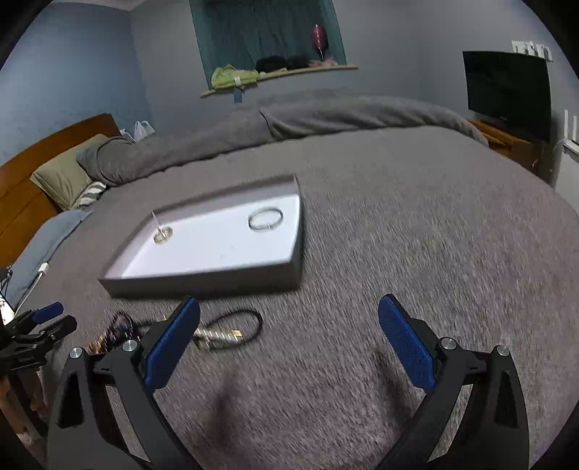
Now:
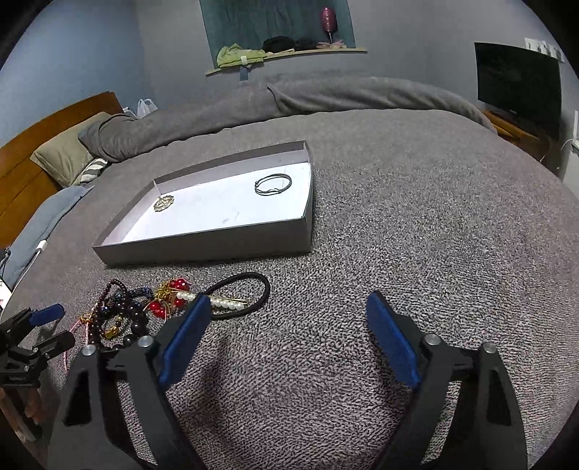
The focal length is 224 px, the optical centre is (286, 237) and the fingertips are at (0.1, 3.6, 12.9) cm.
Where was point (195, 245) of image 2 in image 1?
[193, 282]
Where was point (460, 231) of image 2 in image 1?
[442, 260]
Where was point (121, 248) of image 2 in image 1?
[125, 282]
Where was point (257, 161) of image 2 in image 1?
[251, 193]
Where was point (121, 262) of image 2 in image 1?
[125, 294]
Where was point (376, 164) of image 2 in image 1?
[363, 193]
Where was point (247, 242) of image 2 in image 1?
[241, 280]
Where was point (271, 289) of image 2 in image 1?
[264, 323]
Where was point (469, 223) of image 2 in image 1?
[451, 250]
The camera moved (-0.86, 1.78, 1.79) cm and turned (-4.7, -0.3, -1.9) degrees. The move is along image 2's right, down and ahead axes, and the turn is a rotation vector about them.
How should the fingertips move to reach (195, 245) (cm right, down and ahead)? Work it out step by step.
Match in image 1: (193, 282)
Lens distortion: too large to triangulate
Depth by eye ≈ 18.9 cm
Right of the camera ≈ -8.2 cm
Down from the camera ≈ 0.7 cm
From the fingertips = (right, down, depth) - fingertips = (-8.2, 0.7, 18.9) - (0.1, 3.6, 12.9) = (-8.3, -2.9, 6.0) cm
Is that point where the fingertips would close? no
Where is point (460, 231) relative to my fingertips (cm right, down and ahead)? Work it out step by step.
Match in image 1: (442, 260)
Lens distortion: too large to triangulate
Depth by eye ≈ 15.9 cm
Right of the camera ≈ 16.0 cm
Down from the camera ≈ -0.5 cm
From the fingertips = (right, down, depth) - fingertips = (16.0, -0.5, 15.9) - (0.1, 3.6, 12.9) = (15.9, -4.1, 3.0) cm
Is that point where the fingertips would close? no
